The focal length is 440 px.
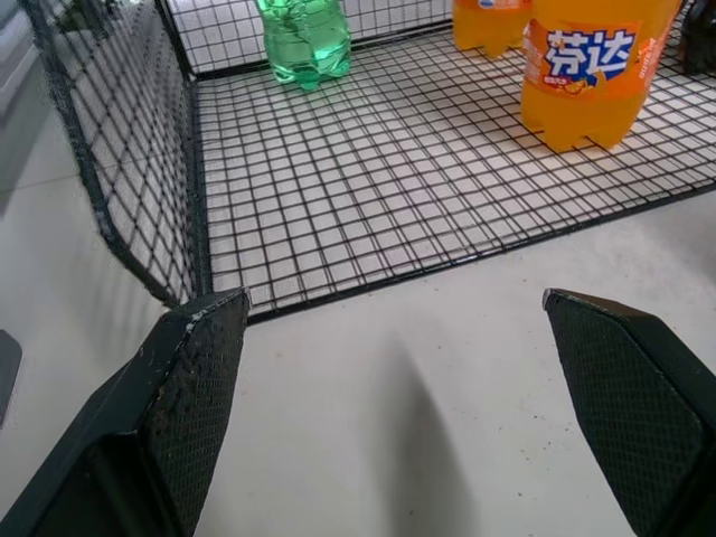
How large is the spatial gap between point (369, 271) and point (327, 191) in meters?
0.063

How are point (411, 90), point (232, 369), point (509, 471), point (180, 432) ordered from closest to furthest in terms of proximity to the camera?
1. point (180, 432)
2. point (232, 369)
3. point (509, 471)
4. point (411, 90)

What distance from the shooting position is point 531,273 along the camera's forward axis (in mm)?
178

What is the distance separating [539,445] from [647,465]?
68 mm

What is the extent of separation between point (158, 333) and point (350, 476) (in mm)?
82

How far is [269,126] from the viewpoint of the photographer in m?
0.285

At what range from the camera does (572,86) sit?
0.203 meters

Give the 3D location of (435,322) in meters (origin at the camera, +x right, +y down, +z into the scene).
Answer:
(0.029, 0.020, 0.165)

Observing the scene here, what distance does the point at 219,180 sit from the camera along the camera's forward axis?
0.808ft

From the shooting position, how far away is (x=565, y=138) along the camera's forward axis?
0.734 ft

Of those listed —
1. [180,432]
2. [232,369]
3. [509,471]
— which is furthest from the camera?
[509,471]

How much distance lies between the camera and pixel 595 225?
194mm

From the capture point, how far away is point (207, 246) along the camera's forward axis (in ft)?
0.683

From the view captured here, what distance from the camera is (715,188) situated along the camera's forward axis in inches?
7.97

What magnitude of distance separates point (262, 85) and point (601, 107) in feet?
0.762

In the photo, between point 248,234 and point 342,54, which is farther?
point 342,54

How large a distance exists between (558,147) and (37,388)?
0.258 metres

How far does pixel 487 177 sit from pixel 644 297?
0.307ft

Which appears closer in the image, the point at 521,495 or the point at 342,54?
the point at 521,495

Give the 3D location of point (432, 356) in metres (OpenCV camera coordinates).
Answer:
(0.026, 0.030, 0.155)

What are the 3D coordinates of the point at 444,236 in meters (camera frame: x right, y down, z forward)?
(0.039, -0.015, 0.198)

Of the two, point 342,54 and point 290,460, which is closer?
point 290,460

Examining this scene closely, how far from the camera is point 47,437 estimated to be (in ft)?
0.489
